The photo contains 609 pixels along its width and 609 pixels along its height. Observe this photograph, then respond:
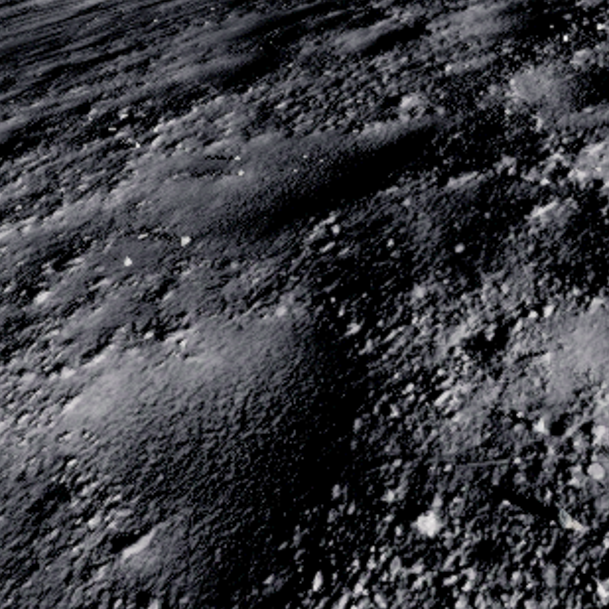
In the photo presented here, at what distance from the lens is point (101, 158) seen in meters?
3.97

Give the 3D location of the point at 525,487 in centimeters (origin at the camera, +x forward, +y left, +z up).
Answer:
(164, -50, -41)

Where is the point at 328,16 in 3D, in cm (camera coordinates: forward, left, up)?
(612, -23, 290)

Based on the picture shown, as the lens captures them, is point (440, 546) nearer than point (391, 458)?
Yes

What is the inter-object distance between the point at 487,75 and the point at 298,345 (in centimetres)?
253

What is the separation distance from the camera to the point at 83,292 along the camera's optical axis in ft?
8.58

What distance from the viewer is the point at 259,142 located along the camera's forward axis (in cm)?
367

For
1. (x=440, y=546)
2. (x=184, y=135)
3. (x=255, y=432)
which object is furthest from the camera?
(x=184, y=135)

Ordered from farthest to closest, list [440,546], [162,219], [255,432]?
[162,219] → [255,432] → [440,546]

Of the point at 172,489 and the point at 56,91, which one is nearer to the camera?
the point at 172,489

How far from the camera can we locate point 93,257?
2861mm

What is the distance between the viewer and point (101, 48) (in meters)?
7.40

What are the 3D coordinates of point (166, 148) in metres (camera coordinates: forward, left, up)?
(3.89, 0.90, 1.01)

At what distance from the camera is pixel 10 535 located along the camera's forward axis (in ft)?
5.62

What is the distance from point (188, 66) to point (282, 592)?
5.15m

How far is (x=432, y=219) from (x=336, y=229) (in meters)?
0.38

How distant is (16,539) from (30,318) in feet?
3.48

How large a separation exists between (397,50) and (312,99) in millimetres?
989

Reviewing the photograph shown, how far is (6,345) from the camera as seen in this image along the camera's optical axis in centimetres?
239

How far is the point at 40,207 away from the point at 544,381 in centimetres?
280

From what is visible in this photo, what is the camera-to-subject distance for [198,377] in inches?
82.6

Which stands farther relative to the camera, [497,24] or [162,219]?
[497,24]

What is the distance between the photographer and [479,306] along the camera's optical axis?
216cm
